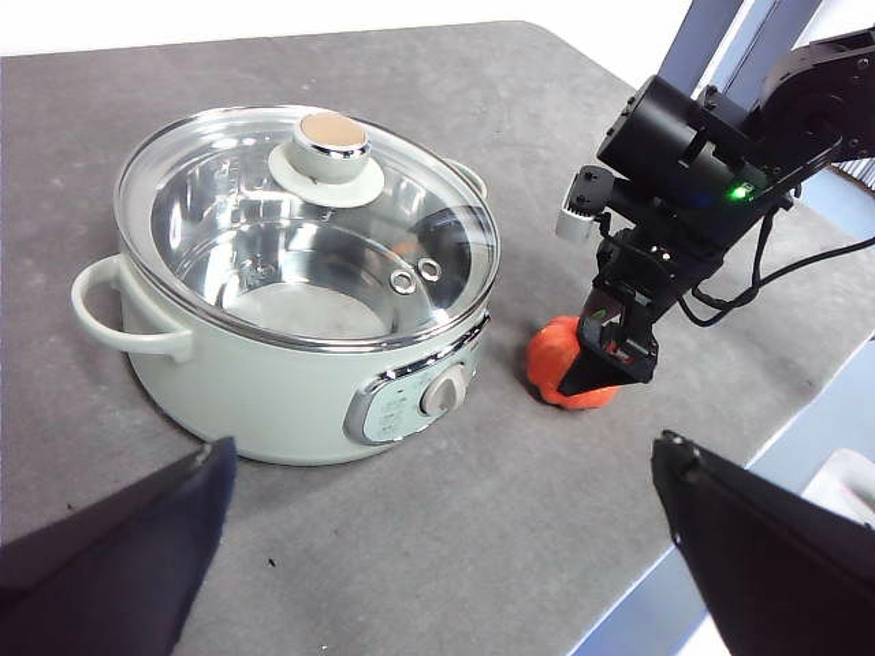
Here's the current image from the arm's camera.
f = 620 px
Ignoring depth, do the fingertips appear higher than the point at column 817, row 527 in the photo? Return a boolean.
true
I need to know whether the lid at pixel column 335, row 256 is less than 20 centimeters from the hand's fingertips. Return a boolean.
false
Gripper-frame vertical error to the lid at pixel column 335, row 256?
down 5.1 centimeters
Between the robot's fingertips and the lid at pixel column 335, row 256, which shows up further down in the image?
the robot's fingertips
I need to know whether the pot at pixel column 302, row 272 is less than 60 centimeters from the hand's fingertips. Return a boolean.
true
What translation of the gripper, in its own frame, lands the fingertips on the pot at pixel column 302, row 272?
left 12.2 centimeters / down 6.7 centimeters / forward 39.2 centimeters
